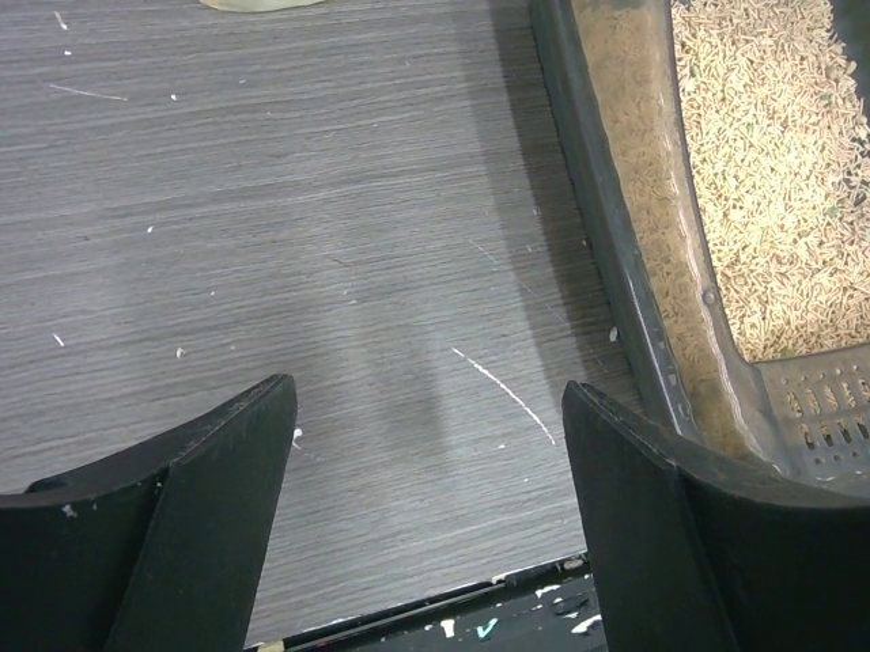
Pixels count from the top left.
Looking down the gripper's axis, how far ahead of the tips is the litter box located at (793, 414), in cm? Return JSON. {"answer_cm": 3.9}
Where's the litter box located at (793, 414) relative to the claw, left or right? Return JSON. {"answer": "right"}
